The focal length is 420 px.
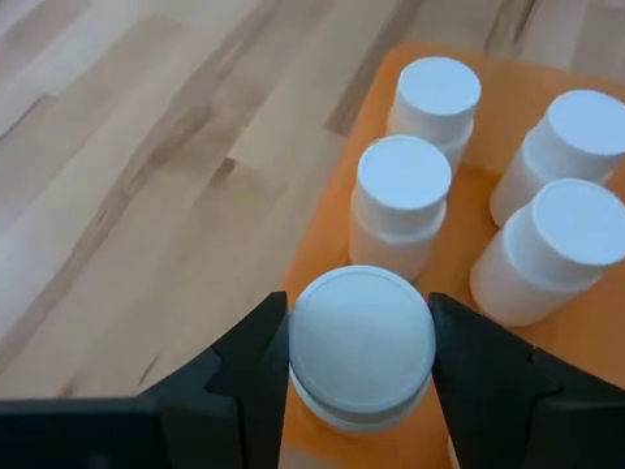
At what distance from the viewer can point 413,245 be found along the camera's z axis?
17.5cm

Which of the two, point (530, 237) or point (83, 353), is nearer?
point (530, 237)

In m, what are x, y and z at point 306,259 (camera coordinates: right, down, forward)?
(-0.003, 0.014, 0.226)

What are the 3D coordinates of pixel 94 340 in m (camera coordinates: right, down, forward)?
(-0.109, 0.053, 0.211)

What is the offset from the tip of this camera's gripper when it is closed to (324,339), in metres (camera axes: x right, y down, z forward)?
(-0.009, 0.005, -0.010)

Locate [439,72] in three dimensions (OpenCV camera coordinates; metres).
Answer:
(0.056, -0.072, 0.185)

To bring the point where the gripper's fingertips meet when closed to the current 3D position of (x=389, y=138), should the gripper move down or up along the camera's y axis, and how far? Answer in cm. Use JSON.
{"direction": "up", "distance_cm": 5.8}

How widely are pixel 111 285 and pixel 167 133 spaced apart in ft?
0.341

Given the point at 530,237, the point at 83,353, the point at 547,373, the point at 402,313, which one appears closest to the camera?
the point at 547,373

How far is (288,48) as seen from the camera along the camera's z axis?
303 millimetres

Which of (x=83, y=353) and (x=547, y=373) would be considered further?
(x=83, y=353)

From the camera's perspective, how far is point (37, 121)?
0.280m

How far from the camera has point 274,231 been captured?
0.235m

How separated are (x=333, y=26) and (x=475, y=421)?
11.90 inches

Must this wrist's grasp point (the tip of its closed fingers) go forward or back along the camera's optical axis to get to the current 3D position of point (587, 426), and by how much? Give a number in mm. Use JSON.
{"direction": "back", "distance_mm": 60}

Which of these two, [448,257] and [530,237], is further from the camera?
[448,257]

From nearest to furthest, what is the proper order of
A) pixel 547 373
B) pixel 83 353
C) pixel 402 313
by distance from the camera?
1. pixel 547 373
2. pixel 402 313
3. pixel 83 353

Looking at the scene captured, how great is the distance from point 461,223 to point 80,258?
0.211 metres

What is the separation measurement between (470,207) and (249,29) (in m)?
0.209

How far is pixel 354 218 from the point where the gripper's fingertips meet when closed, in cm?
7.5

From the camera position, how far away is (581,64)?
0.936ft

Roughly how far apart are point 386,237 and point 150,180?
0.156 metres

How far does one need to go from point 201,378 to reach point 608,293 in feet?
0.730

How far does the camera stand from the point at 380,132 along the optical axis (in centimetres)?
26.4

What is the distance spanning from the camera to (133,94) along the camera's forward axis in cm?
28.8

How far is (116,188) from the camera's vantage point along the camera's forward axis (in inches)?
9.97

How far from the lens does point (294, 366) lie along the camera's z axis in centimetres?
9.8
